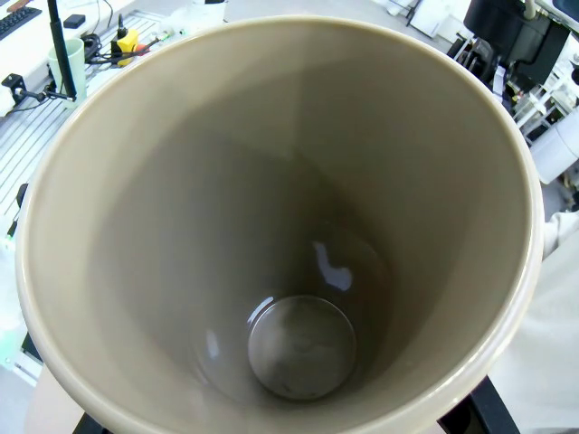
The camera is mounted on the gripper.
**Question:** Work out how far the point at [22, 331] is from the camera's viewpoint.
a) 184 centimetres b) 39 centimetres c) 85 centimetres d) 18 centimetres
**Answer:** b)

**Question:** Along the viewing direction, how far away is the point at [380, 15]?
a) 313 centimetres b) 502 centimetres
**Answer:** a)

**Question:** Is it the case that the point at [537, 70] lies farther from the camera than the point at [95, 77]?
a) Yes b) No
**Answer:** b)

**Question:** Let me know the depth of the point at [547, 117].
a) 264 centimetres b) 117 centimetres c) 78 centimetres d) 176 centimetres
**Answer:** a)

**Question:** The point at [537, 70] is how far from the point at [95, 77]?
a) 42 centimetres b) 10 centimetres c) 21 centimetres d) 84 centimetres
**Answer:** d)

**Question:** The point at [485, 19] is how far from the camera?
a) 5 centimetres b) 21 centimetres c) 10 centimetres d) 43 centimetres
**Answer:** b)

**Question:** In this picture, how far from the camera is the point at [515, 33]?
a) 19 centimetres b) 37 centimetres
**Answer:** a)

